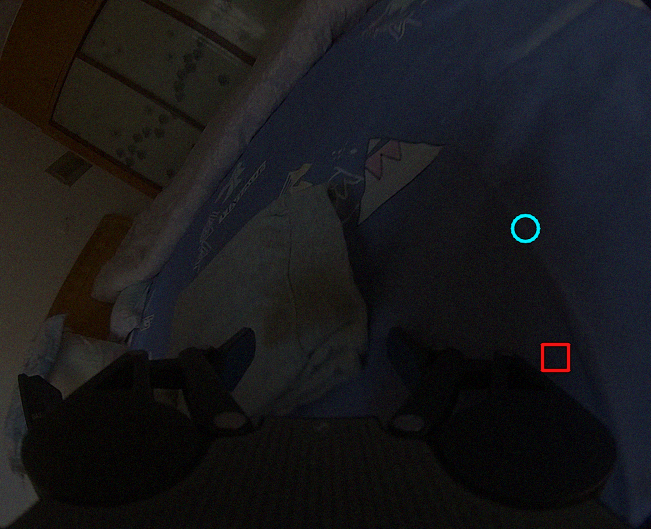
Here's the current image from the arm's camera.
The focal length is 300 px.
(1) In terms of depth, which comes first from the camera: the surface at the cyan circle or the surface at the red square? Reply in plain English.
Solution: The closer one is the surface at the red square.
